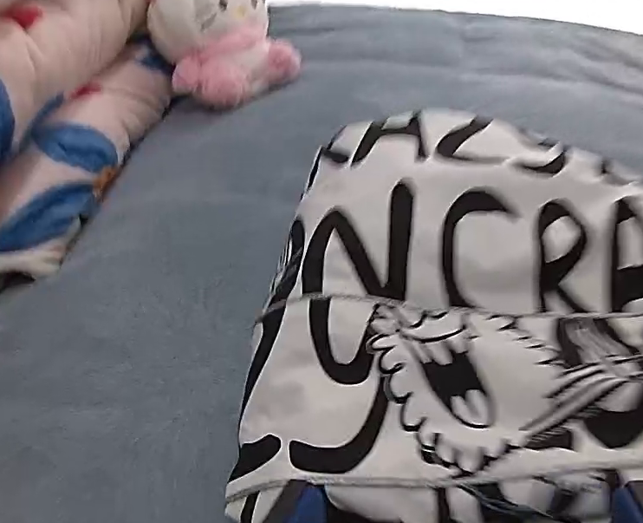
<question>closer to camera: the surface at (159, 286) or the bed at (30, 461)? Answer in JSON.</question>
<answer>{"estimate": "bed at (30, 461)"}</answer>
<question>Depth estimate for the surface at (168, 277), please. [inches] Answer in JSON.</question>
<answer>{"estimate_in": 14.4}</answer>
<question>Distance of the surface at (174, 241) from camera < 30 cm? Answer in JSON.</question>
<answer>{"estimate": false}</answer>
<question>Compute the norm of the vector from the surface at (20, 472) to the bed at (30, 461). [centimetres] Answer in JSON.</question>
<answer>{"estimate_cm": 0.9}</answer>
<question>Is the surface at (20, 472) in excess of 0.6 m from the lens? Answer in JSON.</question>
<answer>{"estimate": false}</answer>
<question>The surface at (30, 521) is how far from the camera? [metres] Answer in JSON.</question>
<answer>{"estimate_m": 0.228}</answer>
